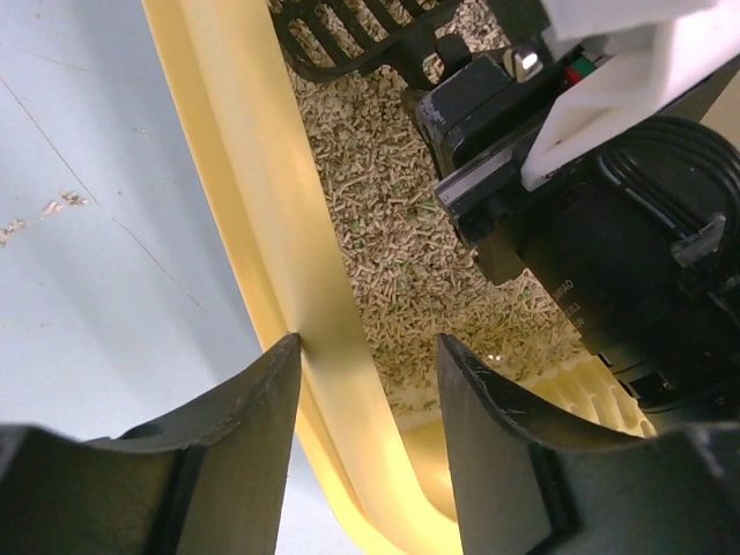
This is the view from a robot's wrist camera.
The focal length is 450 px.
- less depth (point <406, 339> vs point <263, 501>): point <263, 501>
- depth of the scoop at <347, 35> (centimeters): 21.6
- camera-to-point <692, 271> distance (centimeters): 10.3
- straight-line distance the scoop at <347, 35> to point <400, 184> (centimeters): 7.7
